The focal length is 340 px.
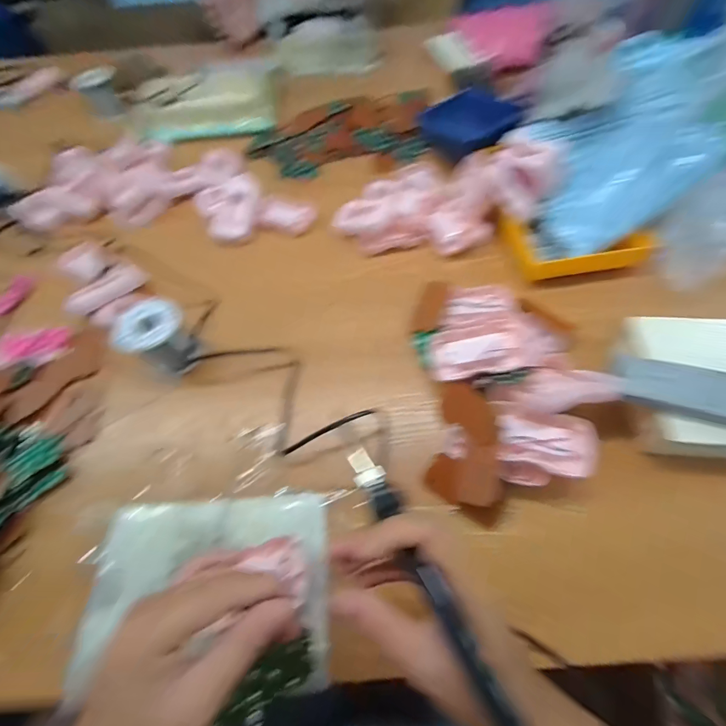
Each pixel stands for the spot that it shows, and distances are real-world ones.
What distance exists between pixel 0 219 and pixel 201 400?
49.7cm

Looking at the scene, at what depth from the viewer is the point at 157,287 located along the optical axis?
0.421 metres

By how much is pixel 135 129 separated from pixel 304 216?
416mm

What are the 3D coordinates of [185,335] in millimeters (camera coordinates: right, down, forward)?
(-203, -31, 385)

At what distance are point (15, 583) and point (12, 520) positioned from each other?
0.056m

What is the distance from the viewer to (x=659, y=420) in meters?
0.311

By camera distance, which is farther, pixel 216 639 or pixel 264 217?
pixel 264 217

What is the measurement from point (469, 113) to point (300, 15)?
0.734m

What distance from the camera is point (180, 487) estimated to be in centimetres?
33.4

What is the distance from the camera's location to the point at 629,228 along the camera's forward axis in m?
0.409

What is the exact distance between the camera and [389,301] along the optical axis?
18.13 inches

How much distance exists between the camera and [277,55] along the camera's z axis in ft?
2.585

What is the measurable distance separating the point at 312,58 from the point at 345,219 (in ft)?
1.908

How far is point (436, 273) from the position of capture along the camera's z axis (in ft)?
1.503

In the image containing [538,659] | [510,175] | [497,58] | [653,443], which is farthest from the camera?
[497,58]

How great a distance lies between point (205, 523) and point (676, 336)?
52.3cm

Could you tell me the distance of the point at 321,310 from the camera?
46.1cm

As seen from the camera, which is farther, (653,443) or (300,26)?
(300,26)

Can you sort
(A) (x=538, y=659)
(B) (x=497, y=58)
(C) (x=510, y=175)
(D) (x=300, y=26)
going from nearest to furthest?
(A) (x=538, y=659) → (C) (x=510, y=175) → (B) (x=497, y=58) → (D) (x=300, y=26)

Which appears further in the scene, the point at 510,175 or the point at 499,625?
the point at 510,175

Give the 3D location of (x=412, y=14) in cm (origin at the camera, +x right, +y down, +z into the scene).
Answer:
(23.8, -169.1, 163.1)

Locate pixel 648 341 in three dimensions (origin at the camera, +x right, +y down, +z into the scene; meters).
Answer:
(0.319, -0.024, 0.376)

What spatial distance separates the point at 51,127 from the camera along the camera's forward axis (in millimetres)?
738
